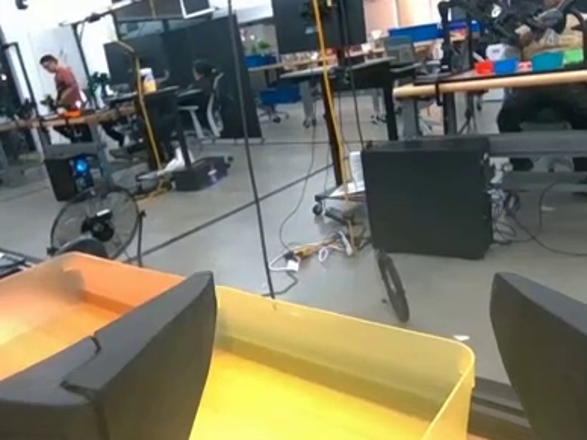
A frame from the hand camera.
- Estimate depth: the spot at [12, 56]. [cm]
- Around 577.0 cm.
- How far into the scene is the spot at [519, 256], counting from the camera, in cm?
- Around 243.7 cm.
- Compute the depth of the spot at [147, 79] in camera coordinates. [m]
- Around 4.921 m.
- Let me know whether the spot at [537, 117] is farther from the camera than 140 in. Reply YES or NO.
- NO.
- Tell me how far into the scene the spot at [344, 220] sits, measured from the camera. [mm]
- Around 3092 mm.
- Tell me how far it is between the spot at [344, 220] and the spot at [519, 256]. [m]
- Around 1.068 m.
